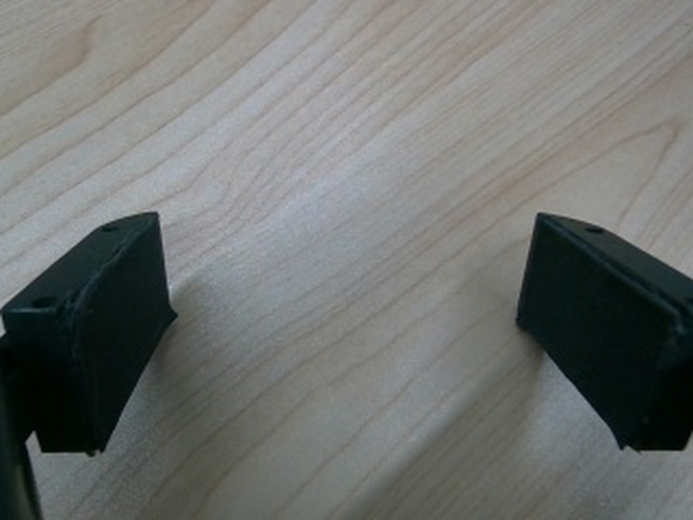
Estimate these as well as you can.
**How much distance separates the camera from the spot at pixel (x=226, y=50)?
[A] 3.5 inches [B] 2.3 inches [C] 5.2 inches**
C

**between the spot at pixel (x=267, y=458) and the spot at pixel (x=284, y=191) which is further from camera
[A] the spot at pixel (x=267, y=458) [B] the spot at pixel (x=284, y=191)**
B

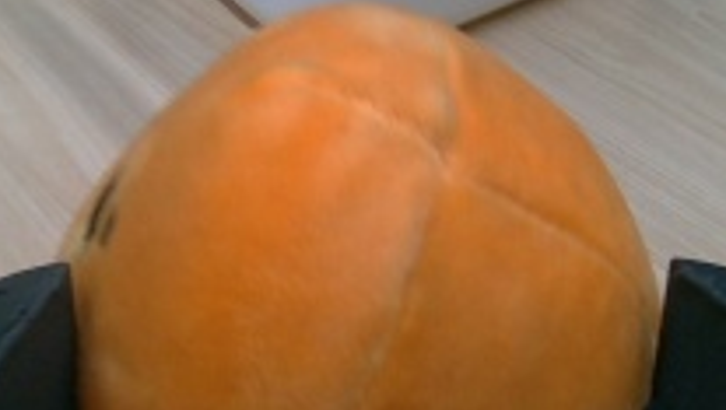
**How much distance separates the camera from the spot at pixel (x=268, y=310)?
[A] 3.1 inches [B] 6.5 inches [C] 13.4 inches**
A

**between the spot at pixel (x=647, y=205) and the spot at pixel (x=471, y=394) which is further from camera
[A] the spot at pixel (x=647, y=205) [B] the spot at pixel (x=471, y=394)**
A

